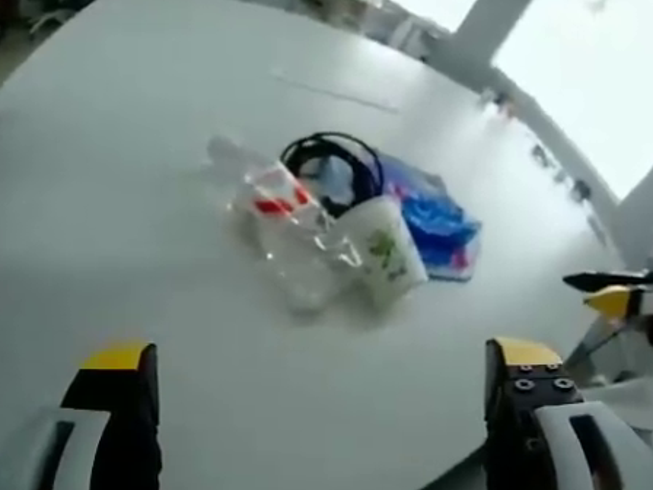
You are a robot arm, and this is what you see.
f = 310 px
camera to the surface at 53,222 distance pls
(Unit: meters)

0.182 meters

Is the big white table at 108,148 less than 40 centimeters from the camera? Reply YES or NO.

YES

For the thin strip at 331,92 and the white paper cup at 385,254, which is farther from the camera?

the thin strip

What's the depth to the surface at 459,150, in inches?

24.9 inches

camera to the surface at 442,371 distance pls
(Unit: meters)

0.271 meters

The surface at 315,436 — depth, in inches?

7.6 inches

